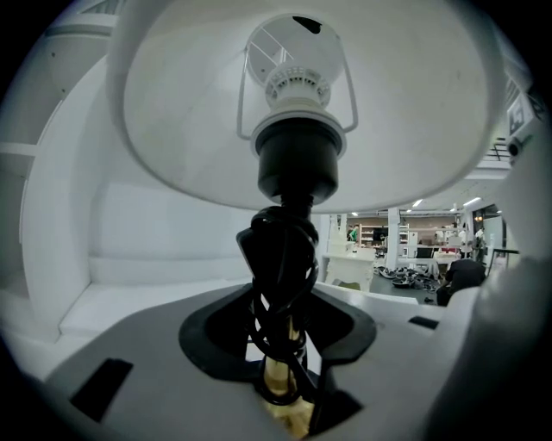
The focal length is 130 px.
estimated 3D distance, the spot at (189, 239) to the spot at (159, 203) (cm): 14.2
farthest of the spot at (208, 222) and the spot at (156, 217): spot at (208, 222)
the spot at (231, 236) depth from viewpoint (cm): 48.6
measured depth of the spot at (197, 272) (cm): 36.9
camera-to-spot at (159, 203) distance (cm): 30.4
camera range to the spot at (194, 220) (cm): 38.4
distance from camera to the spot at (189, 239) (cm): 36.9
